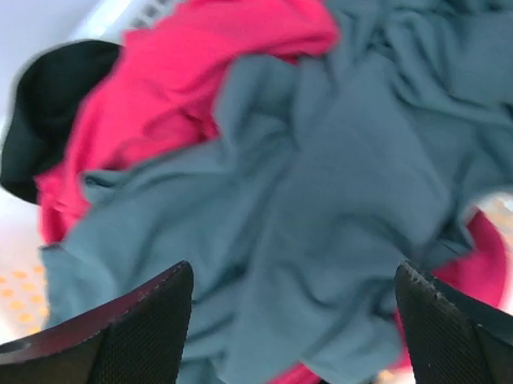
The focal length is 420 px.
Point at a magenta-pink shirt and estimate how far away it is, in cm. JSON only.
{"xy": [205, 46], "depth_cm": 20.8}
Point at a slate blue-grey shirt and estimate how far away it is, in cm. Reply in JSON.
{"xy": [367, 208], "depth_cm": 19.0}
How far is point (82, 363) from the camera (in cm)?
7.4
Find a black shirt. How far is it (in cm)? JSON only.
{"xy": [55, 100], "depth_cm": 22.3}
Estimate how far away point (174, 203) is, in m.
0.205
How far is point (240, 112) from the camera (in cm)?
20.1
